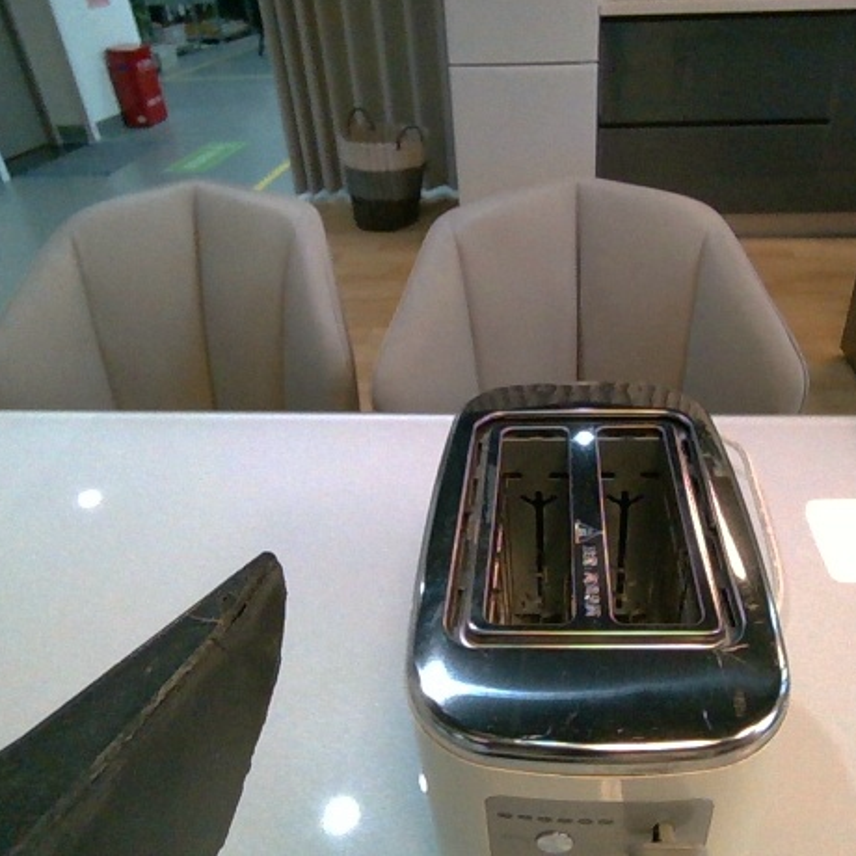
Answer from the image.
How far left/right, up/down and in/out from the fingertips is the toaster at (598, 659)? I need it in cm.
Right by 1.9cm, then down by 15.4cm, then forward by 12.5cm
